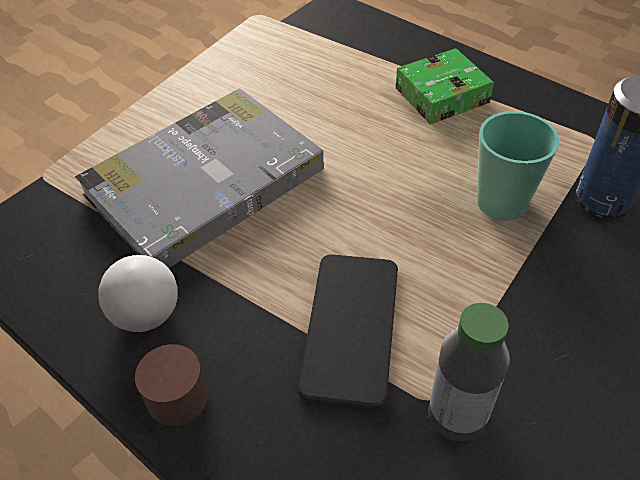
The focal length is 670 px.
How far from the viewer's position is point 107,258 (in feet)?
2.084

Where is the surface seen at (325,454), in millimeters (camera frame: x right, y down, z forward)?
(4, 162, 506)

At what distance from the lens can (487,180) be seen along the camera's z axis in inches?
24.40

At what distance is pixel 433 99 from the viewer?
0.727 meters

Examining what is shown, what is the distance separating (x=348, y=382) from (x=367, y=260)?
4.93 inches

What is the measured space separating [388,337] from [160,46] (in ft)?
6.482

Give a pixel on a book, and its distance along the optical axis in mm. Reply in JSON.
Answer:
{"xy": [200, 177], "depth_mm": 663}

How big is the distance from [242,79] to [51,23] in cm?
190.5

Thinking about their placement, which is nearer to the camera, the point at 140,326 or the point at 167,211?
the point at 140,326

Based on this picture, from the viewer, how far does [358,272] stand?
60.5cm

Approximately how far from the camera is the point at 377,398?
525 mm

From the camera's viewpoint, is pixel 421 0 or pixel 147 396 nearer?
pixel 147 396

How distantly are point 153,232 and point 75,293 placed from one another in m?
0.089

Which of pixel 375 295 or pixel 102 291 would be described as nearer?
pixel 102 291

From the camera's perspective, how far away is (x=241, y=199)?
642mm

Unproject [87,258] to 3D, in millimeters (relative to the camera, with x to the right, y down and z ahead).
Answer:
(-220, 18, 636)

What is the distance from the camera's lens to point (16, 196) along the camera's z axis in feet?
2.271

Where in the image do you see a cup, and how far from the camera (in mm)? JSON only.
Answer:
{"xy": [507, 176], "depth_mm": 598}

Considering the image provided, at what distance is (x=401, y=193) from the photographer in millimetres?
679
